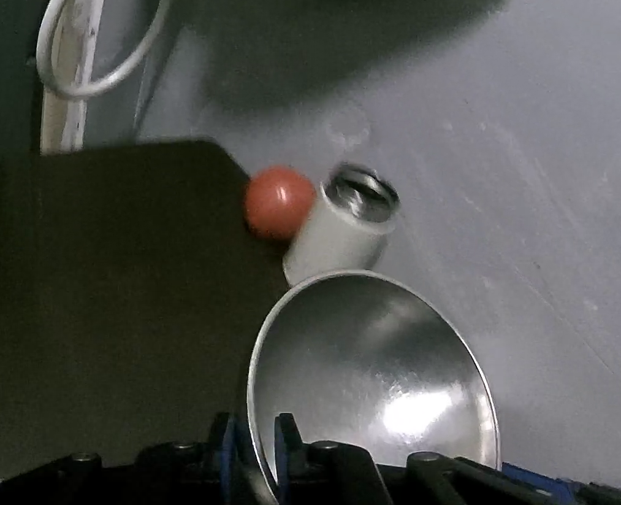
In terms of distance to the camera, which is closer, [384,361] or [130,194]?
[384,361]

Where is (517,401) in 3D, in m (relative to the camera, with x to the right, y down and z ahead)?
(0.170, 0.113, 0.330)

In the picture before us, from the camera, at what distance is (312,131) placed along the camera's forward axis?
44.6 cm

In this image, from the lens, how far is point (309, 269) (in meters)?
0.39

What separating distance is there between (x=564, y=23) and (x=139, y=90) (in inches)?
25.21

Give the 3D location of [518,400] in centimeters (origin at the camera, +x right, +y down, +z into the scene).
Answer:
(17.0, 11.2, 32.8)

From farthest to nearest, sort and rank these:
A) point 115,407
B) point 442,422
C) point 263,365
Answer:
point 115,407, point 442,422, point 263,365

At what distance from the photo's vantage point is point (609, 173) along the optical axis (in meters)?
0.26

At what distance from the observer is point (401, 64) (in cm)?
35.7

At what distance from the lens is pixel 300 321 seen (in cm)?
17.9

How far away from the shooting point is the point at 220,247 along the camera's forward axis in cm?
41.2

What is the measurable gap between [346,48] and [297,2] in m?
0.08

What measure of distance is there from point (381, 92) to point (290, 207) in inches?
5.17

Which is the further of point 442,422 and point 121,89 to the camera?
point 121,89

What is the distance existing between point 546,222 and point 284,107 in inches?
11.41

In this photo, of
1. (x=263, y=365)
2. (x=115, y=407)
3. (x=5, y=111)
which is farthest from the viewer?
(x=5, y=111)

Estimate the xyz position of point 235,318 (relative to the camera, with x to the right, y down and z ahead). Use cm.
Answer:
(-5.9, 5.2, 35.6)

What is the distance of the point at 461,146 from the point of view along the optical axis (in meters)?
0.34

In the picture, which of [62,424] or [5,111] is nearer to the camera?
[62,424]

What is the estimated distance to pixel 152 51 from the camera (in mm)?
647

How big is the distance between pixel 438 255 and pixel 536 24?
203 millimetres

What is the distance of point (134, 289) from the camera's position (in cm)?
33.6

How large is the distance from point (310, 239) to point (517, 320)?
0.18 m
